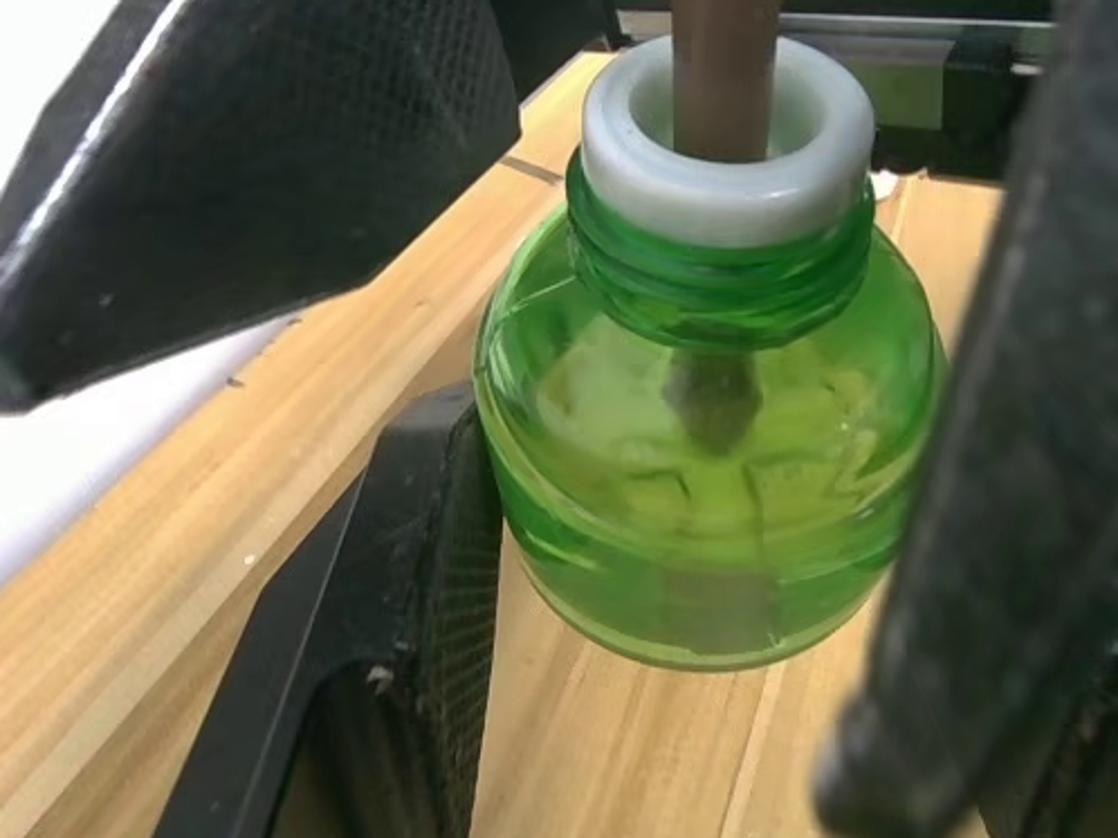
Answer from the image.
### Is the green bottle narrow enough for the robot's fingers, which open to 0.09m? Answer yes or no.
yes

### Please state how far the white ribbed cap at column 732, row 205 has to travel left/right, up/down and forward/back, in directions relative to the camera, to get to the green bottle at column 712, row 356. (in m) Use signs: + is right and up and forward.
0.000, -0.010, 0.008

